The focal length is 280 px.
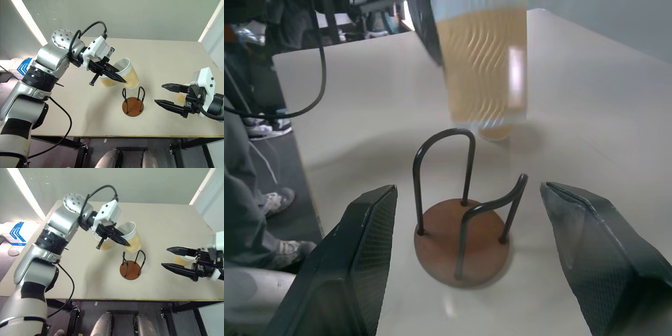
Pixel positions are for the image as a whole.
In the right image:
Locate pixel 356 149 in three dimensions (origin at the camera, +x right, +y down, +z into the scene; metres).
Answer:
(-0.126, -0.026, 0.395)

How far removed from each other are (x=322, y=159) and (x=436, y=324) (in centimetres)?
26.1

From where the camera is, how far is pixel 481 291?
0.26 meters

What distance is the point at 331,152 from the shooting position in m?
0.39

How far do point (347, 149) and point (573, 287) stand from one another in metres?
0.36

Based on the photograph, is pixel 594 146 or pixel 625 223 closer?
pixel 625 223

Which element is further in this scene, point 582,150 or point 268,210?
point 268,210

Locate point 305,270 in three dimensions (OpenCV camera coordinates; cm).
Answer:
(-3.0, 2.3, 6.0)

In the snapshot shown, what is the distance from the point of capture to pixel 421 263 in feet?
0.91

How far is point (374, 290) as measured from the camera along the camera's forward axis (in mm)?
72

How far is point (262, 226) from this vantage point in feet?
2.85

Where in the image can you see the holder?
(462,231)

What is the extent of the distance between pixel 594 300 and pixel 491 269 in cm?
21.3

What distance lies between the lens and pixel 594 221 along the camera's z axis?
70 mm

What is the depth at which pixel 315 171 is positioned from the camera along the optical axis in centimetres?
36.5

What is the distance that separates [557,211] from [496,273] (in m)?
0.20

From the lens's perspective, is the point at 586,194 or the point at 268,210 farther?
the point at 268,210

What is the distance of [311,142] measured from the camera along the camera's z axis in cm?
40.1
